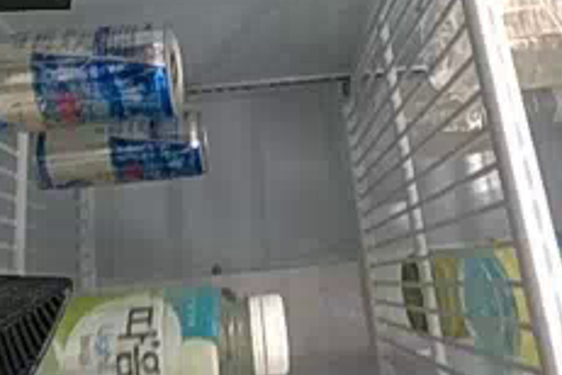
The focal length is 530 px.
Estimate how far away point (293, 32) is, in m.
0.451
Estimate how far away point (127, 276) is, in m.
0.540
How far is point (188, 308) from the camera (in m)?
0.258
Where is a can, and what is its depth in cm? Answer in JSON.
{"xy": [144, 149], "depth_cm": 39.6}
